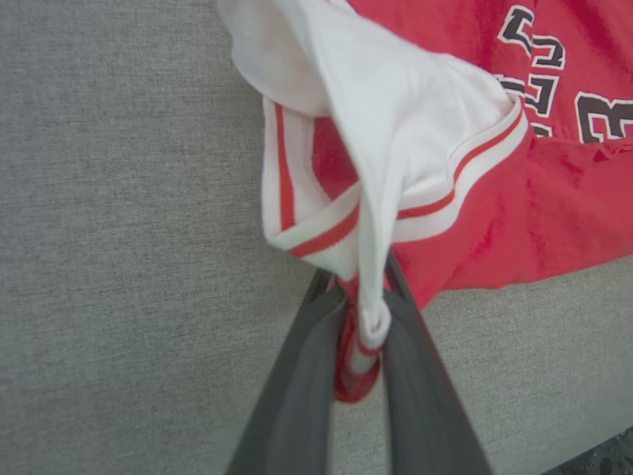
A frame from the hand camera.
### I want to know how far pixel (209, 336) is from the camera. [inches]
5.8

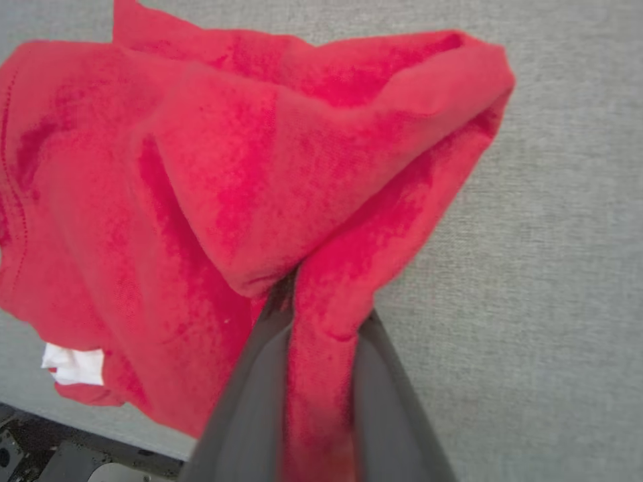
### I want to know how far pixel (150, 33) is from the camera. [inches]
5.7

